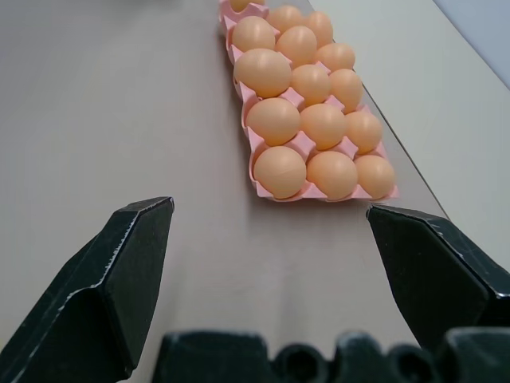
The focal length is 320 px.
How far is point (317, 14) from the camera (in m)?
0.34
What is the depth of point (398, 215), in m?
0.08
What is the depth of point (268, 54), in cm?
26.2
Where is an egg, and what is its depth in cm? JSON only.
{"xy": [279, 167], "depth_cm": 21.9}
